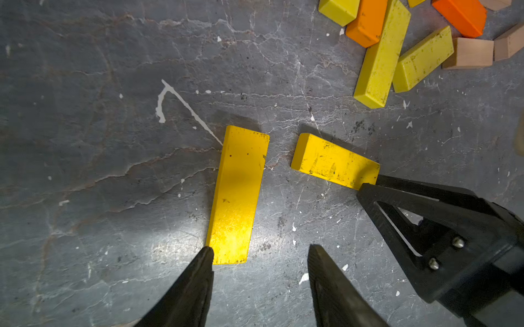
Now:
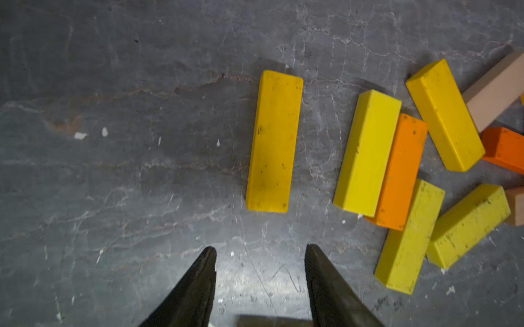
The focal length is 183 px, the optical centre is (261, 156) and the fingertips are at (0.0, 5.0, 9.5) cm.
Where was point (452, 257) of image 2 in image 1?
[414, 78]
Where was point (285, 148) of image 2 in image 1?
out of view
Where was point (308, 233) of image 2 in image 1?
[295, 37]
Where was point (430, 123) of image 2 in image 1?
out of view
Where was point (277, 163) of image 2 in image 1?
out of view
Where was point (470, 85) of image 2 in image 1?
out of view
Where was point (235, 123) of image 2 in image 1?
out of view
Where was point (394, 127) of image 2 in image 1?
out of view
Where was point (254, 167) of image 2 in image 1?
out of view
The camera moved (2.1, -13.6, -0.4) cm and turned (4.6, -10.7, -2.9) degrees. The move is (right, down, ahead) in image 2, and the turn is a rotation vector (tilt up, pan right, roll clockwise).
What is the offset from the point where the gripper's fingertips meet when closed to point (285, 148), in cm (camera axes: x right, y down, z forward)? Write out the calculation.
In image 1: out of view, so can't triangulate
Estimated depth ≈ 12.9 cm
Right of the camera = (x - centre x) × depth / focal length = (285 - 261) × 12.9 / 183 = 1.7 cm
Down from the camera = (y - centre y) × depth / focal length = (148 - 156) × 12.9 / 183 = -0.6 cm
Offset = (right, down, depth) - fingertips = (1.7, -0.6, 12.9) - (0.0, 5.0, 9.5) = (1.7, -5.6, 3.4) cm
Between the fingers? no
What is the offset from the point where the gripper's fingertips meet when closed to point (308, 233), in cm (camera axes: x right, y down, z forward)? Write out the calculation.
In image 1: (295, 37)
Lens distortion: small
With the camera's turn undone = (295, 37) rotated by (-4.6, 10.7, 2.9) degrees = (335, 54)
Parallax in y = 54 - 233 = -179 px
Pixels from centre = 54 - 156 = -102 px
Depth = (focal length × move down - pixels from centre × move ahead) / parallax = (183 × (-13.6) - (-102) × (-0.4)) / (-179) = (-2488.8 - 40.8) / (-179) = -2529.6 / (-179) = 14.1 cm
Right of the camera ≈ 3.6 cm
Down from the camera ≈ 5.6 cm
Offset = (right, down, depth) - fingertips = (3.6, 5.6, 14.1) - (0.0, 5.0, 9.5) = (3.6, 0.6, 4.6) cm
Between the fingers? no
